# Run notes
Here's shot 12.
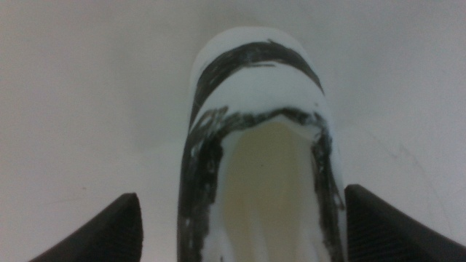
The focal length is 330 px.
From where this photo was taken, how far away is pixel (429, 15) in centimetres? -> 11.9 centimeters
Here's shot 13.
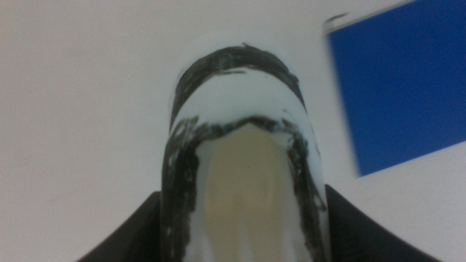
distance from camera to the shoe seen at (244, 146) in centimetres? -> 8.3 centimeters
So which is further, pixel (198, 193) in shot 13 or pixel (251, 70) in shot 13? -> pixel (251, 70) in shot 13
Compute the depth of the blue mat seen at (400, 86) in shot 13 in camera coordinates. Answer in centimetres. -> 19.9 centimeters
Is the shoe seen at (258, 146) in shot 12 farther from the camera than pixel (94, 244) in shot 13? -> no
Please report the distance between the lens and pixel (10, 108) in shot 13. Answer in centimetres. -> 19.6 centimeters
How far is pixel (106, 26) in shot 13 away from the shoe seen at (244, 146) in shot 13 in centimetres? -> 14.1 centimeters
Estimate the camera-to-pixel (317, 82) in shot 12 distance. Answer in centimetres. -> 12.2 centimeters
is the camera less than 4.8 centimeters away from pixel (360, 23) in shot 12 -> no
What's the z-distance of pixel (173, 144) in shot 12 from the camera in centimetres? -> 12.8 centimeters
